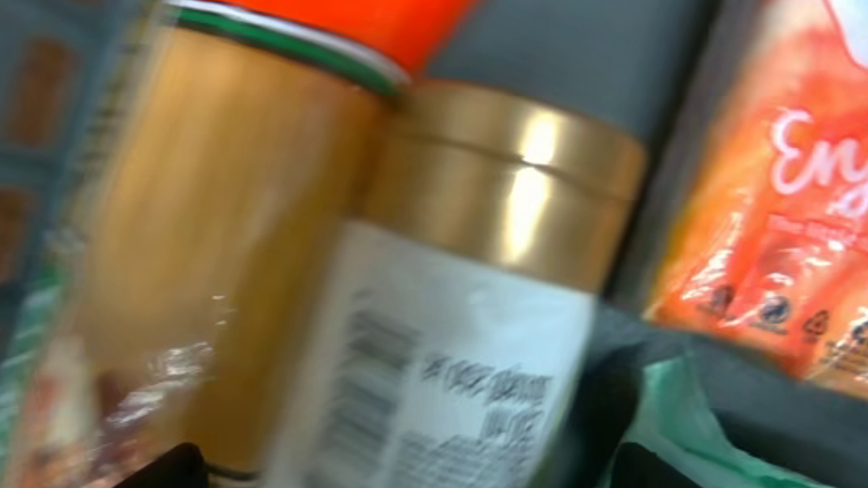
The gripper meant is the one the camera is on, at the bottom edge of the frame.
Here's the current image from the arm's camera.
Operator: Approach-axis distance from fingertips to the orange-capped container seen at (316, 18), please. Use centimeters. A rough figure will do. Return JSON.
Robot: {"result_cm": 3}
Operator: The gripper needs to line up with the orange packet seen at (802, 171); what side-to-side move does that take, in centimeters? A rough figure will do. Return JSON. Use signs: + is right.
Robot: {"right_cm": 6}
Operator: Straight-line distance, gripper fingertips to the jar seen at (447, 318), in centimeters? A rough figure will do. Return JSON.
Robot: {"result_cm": 3}
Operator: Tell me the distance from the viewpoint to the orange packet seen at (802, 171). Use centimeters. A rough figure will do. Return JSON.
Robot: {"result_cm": 8}
